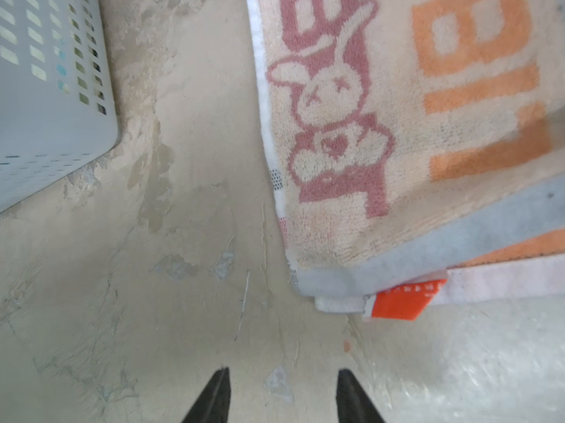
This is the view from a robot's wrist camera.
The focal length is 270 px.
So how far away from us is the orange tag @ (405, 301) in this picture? around 10.9 centimeters
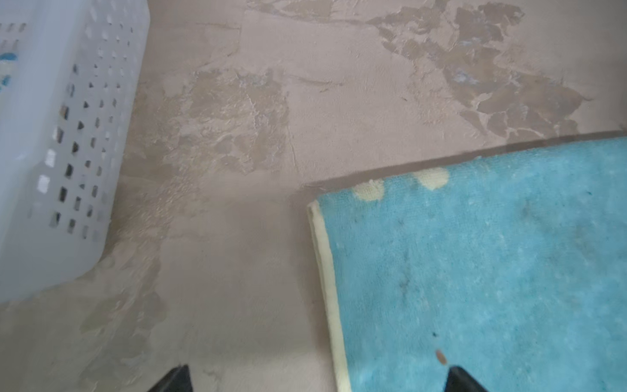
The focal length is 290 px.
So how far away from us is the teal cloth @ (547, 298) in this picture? around 17.4 centimeters
